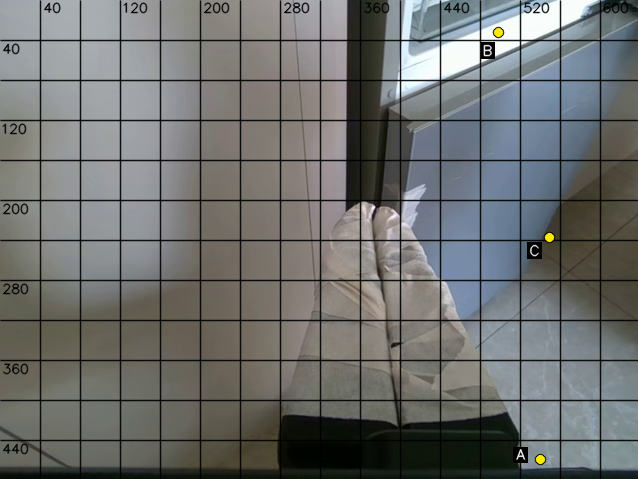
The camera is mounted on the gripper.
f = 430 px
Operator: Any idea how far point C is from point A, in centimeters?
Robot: 74.5 centimetres
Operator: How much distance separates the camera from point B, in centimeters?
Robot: 61.8 centimetres
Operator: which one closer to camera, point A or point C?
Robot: Point A
